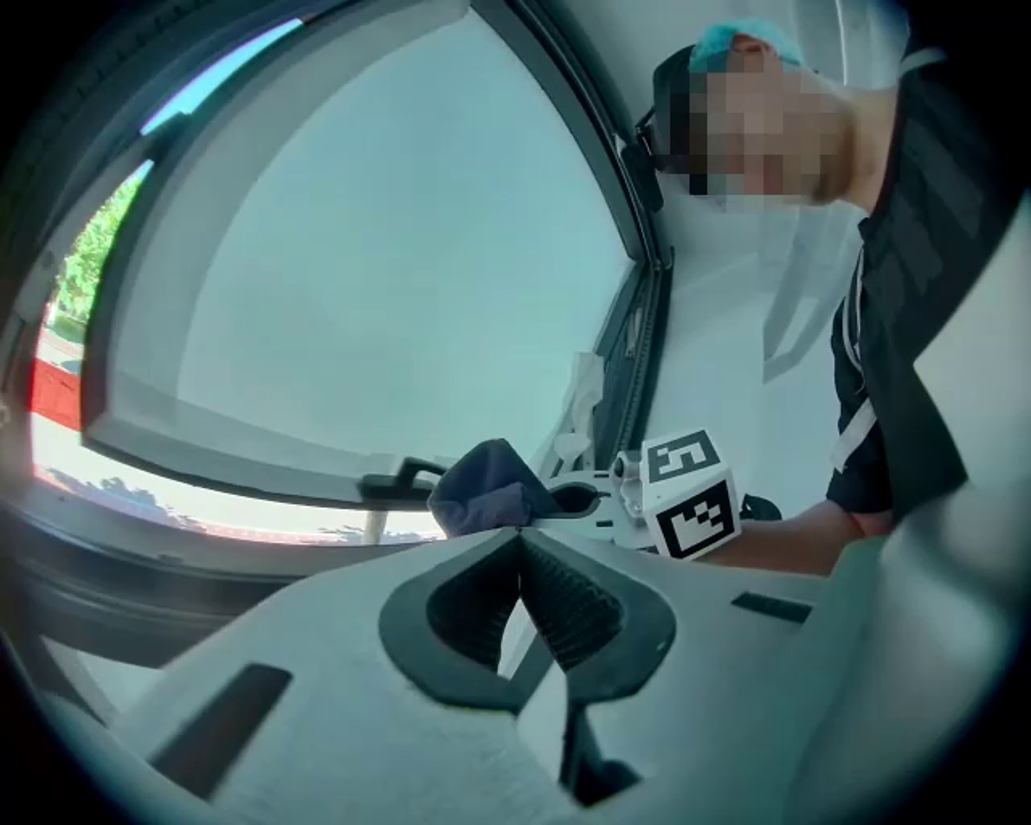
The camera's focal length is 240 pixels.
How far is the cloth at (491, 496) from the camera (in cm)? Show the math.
Physical span: about 8.7 cm
Edges: (444, 532), (529, 468)
Span in the image = sqrt((529 - 444)^2 + (532 - 468)^2) = 106 px
Depth = focal length * physical span / span in the image = 240 * 8.7 / 106 = 19.7 cm
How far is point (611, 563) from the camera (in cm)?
7.2
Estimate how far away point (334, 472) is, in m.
0.276
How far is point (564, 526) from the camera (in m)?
0.184
